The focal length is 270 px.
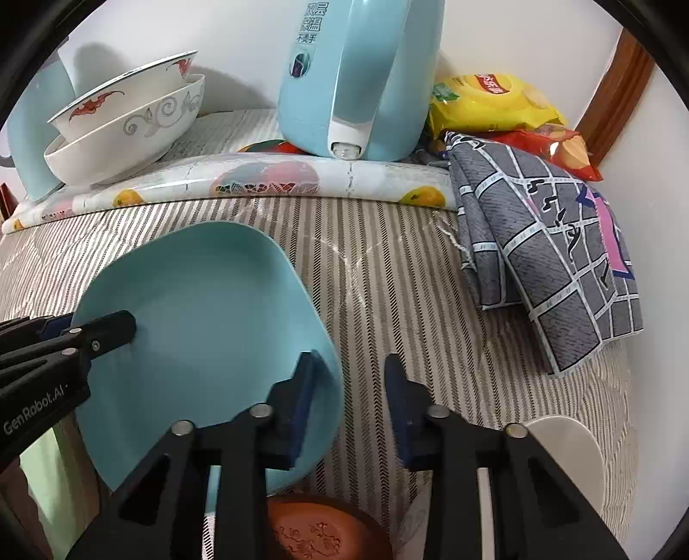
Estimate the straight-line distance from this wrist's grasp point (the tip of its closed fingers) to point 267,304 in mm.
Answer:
57

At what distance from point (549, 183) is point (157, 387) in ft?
1.042

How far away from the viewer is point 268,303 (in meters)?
0.140

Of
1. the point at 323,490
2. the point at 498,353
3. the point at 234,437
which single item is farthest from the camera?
the point at 498,353

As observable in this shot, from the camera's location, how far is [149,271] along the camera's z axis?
0.410ft

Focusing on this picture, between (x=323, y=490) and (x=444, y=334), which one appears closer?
(x=323, y=490)

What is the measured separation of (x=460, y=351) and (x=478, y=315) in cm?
3.4

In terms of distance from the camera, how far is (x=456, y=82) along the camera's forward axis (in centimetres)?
21.9

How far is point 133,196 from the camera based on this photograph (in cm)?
15.3

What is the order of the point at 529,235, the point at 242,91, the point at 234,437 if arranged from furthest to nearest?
1. the point at 242,91
2. the point at 529,235
3. the point at 234,437

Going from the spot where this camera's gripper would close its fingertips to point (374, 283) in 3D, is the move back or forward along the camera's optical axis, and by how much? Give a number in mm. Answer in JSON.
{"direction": "forward", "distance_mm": 38}

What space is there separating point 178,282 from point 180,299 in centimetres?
1.1

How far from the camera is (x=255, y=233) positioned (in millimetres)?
137

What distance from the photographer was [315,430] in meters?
0.105

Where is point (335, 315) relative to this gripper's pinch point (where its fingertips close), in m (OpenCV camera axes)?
(-0.009, -0.024, 0.024)

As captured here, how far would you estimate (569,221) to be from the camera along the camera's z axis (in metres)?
0.173

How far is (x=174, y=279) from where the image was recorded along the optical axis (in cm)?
13.5

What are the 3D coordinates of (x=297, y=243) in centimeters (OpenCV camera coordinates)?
(-3.5, -3.4, 17.2)

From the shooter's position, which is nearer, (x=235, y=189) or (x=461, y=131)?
(x=235, y=189)

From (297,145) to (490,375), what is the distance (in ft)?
0.792

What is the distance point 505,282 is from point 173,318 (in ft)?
0.699

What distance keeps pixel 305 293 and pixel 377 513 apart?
0.401 feet

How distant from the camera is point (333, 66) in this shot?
0.138 meters

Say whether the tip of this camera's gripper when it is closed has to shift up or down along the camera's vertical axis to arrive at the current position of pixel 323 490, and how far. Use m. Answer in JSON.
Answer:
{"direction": "down", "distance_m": 0.061}

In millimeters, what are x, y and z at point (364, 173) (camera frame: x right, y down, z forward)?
(11, -87, 179)

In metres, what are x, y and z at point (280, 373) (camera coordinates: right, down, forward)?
(-0.035, 0.040, 0.127)

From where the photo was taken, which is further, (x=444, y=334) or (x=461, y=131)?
(x=461, y=131)
